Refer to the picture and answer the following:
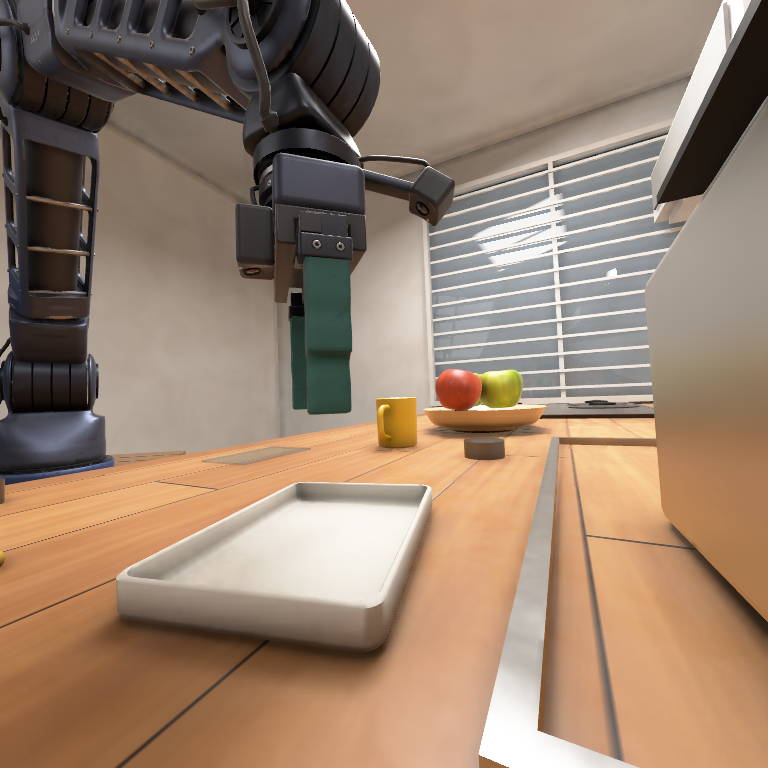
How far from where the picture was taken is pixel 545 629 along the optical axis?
0.422ft

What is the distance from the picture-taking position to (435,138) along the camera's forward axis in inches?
93.08

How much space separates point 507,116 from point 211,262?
2.294 m

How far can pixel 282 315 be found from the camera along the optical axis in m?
3.295

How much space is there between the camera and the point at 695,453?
177 mm

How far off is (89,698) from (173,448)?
8.685 ft

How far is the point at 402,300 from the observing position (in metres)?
2.737

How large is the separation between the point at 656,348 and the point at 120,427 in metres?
2.585

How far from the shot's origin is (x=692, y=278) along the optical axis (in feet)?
0.549

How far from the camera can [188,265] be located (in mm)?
2548

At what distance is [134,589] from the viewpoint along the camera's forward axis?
156 millimetres

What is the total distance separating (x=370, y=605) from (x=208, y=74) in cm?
34.4

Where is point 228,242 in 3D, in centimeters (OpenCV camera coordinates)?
(-127.2, -115.7, 287.1)

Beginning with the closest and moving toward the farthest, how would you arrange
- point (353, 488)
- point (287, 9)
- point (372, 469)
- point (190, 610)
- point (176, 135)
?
point (190, 610) → point (287, 9) → point (353, 488) → point (372, 469) → point (176, 135)

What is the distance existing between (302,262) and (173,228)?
2.896 meters

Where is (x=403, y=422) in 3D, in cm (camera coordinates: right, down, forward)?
(3.6, 7.1, 65.0)

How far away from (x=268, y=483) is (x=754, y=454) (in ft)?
1.336

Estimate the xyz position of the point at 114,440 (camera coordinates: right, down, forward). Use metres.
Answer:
(-1.592, 0.334, 2.073)

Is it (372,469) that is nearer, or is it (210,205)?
(372,469)

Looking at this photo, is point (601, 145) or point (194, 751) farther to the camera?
point (601, 145)

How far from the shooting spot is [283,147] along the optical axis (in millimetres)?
201

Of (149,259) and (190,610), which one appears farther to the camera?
(149,259)

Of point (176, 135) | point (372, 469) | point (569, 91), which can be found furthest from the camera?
point (176, 135)
